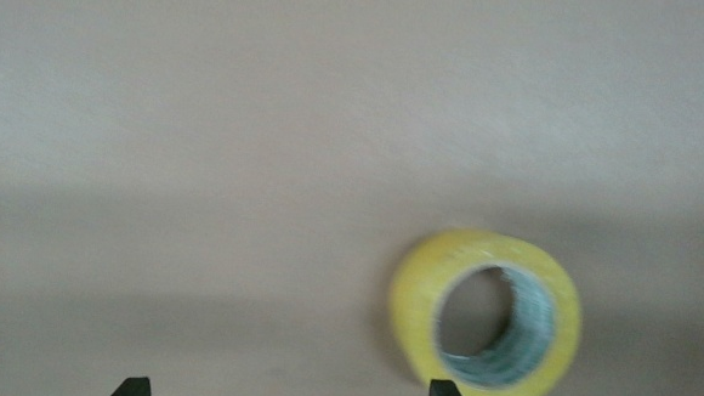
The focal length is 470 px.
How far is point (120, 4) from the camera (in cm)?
29.3
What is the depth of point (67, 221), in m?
0.31
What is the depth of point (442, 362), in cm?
29.4
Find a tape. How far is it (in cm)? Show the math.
Location: (518, 368)
Endpoints: (397, 268), (569, 365)
Size in pixels = sqrt((569 - 397)^2 + (365 - 268)^2) = 197 px
Real size: about 12.6 cm
Distance from the camera = focal length * real size / size in pixels = 470 * 12.6 / 197 = 30.1 cm
